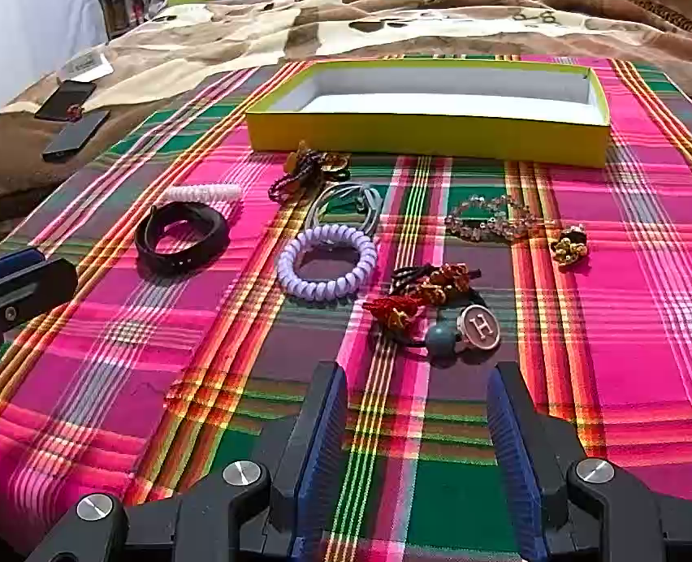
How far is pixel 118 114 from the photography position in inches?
30.37

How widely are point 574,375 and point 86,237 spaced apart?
1.069ft

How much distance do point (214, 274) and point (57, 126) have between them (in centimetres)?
69.6

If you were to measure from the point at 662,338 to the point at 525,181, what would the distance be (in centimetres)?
15.2

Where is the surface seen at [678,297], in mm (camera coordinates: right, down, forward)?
(163, 10, 208)

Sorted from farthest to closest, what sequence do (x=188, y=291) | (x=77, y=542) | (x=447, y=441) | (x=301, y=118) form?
(x=301, y=118) → (x=188, y=291) → (x=447, y=441) → (x=77, y=542)

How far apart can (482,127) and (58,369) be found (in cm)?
30.4

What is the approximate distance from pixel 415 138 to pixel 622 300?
0.193m

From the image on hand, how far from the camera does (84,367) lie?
23.0cm

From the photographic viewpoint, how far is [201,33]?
1092 millimetres

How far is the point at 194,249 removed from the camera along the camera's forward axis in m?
0.279

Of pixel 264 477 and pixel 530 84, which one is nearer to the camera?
pixel 264 477

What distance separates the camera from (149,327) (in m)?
0.247

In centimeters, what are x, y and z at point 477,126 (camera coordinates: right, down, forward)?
(8.9, -10.6, 32.3)

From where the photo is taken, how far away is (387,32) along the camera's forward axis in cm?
88.7

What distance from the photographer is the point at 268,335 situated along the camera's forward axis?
0.761 ft

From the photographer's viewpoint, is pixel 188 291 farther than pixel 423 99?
No

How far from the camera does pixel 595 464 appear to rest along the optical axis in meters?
0.075

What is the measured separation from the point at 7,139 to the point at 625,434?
3.043ft

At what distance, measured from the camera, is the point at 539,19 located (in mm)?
956

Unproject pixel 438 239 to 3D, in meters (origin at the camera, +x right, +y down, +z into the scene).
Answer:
(0.051, -0.023, 0.272)

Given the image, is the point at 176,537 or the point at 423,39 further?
the point at 423,39

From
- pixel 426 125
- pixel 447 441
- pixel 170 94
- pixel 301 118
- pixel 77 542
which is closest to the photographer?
pixel 77 542
